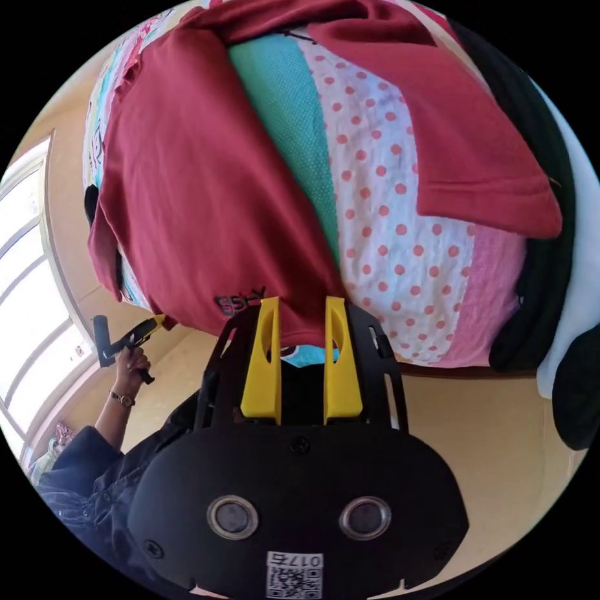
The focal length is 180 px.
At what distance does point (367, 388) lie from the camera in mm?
65

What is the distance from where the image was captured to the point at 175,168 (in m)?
0.139

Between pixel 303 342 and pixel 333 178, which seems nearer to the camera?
pixel 333 178

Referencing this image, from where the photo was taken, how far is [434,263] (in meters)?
0.106

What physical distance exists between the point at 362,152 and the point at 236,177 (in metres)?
0.100

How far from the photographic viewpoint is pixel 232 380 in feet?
0.226

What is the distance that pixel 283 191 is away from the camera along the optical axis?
0.119 meters

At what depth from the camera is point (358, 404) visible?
0.060m

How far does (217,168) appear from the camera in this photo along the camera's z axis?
128mm

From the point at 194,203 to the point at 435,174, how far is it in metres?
0.207

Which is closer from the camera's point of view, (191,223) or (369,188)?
(369,188)

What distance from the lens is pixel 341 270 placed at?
0.458ft

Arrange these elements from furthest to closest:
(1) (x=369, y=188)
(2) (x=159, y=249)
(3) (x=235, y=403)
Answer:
1. (2) (x=159, y=249)
2. (1) (x=369, y=188)
3. (3) (x=235, y=403)

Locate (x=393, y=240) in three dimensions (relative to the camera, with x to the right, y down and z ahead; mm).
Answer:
(66, -42, 115)

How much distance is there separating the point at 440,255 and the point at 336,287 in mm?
83

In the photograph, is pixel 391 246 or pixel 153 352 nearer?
pixel 391 246

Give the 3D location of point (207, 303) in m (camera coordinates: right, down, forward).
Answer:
(-0.119, 0.004, 0.215)

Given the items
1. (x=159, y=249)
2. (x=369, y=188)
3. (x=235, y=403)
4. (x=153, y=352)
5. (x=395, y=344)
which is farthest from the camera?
(x=153, y=352)

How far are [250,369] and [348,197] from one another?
124 mm

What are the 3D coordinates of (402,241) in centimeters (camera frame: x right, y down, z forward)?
(7.1, -4.2, 11.2)

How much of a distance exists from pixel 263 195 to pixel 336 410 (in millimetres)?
147

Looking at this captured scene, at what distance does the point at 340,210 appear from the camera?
0.121 m

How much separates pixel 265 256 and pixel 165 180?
169 millimetres
